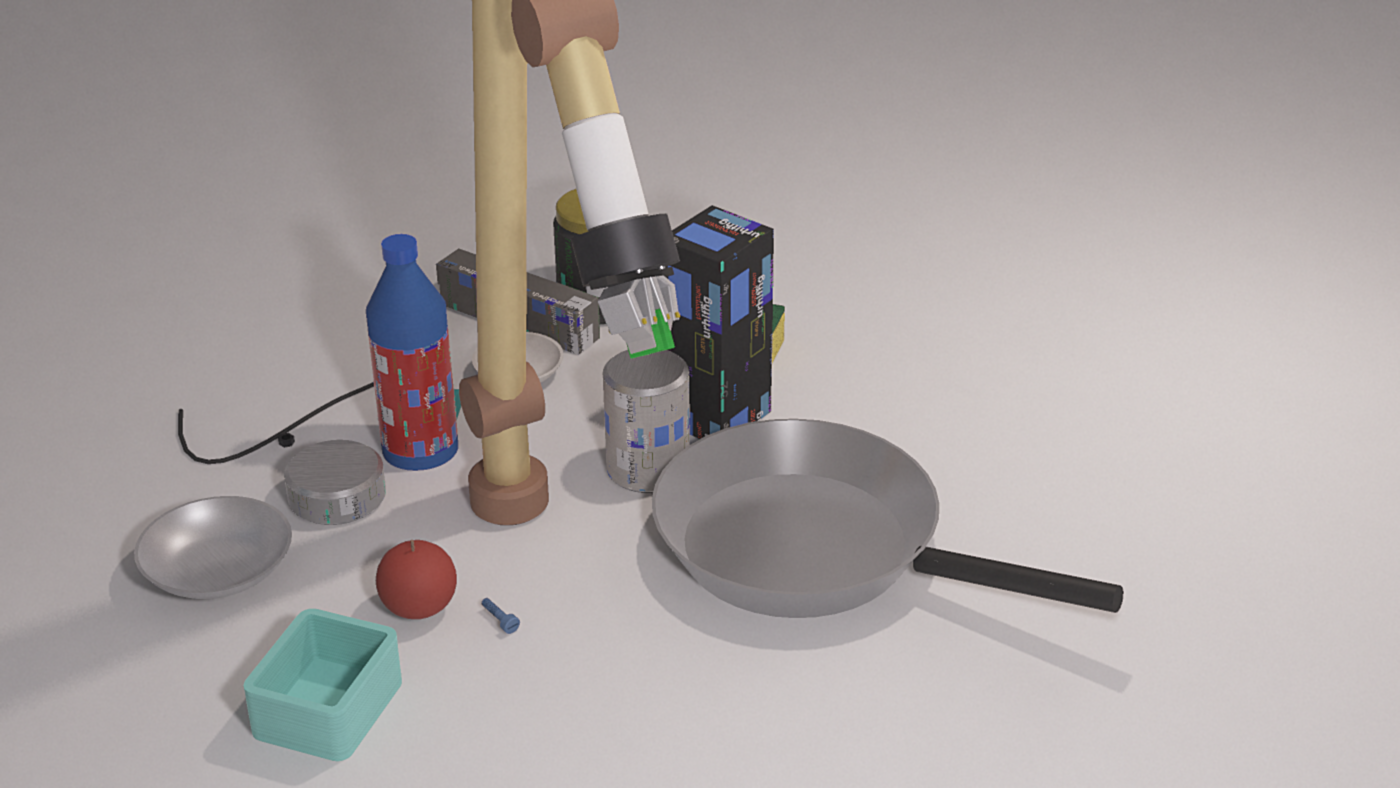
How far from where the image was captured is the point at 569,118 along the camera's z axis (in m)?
1.38

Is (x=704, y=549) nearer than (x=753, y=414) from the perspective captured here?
Yes

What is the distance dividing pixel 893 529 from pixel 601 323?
420 millimetres

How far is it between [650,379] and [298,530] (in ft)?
1.08

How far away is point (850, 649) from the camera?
1.63 metres

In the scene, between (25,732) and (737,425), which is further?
(737,425)

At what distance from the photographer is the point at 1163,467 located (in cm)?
182.9

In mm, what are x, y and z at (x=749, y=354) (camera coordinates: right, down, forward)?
(44, -35, 1835)

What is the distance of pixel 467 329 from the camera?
6.638ft

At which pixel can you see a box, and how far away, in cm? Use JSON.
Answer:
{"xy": [724, 318], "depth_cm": 178.0}

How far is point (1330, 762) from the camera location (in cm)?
152.6

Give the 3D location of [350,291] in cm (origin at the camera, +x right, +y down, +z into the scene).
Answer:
(-35.4, -10.4, 208.4)

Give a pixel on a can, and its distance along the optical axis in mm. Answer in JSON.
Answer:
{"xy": [335, 482], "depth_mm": 1761}

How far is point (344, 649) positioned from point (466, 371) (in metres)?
0.42

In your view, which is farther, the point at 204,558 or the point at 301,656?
the point at 204,558

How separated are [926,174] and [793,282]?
0.28m

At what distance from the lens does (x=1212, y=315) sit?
80.10 inches

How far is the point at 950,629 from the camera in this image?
1652 mm

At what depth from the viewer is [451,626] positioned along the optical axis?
165.9 centimetres
